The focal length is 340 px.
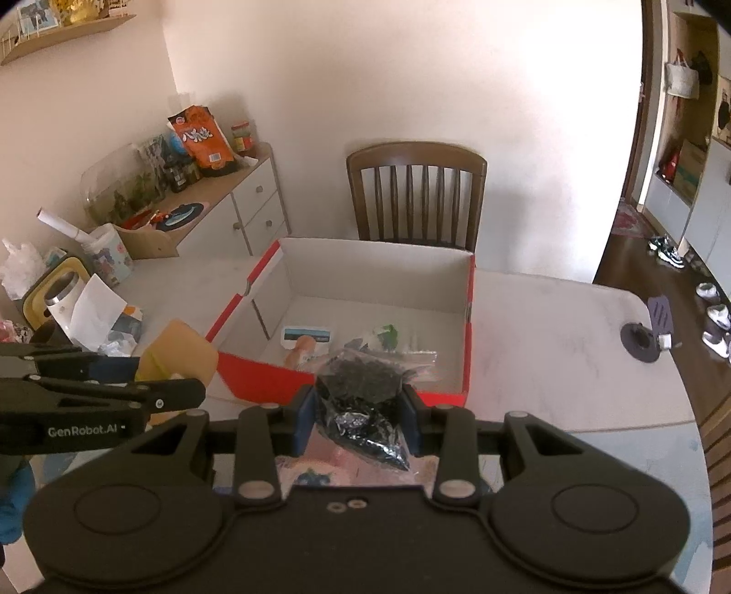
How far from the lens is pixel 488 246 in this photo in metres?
1.222

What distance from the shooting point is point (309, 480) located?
11.55 inches

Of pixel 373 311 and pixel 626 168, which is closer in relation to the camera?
pixel 373 311

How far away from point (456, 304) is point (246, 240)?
0.763 m

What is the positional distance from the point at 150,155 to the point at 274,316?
0.852 meters

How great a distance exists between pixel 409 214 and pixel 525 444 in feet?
3.823

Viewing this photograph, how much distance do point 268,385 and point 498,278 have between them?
396mm

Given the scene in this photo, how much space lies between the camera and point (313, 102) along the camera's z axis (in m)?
0.959

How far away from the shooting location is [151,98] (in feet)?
2.781

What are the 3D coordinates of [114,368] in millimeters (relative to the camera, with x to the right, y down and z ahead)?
(-166, 39, 187)

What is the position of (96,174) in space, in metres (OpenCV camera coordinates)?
(-0.722, -0.378, 0.674)

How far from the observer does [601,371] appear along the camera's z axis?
38.0cm

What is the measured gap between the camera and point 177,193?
0.935 meters

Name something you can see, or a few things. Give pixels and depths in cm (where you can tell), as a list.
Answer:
- red box [464, 347]
- packet [315, 475]: 29.7 cm
- toy [183, 352]: 19.3 cm
- small dark stand [644, 338]: 39.8 cm

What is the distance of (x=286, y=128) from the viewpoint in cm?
104.0

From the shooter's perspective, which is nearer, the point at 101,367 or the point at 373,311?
the point at 101,367

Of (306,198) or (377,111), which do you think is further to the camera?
(306,198)

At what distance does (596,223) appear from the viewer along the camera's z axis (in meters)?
1.027
